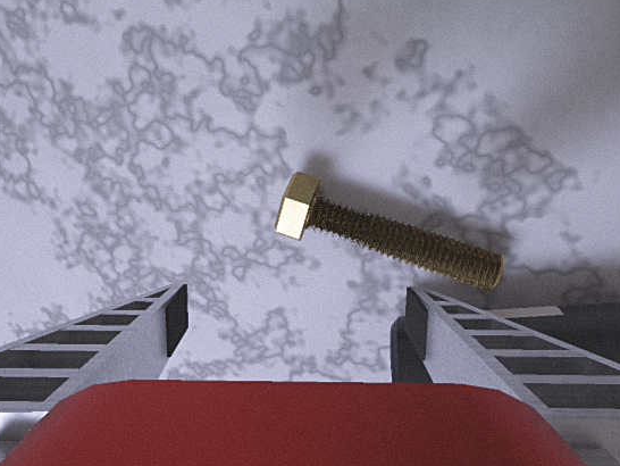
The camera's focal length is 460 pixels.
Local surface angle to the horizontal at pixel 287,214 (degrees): 2
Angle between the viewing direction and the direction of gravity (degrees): 26
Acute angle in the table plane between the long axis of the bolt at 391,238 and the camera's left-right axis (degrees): 16
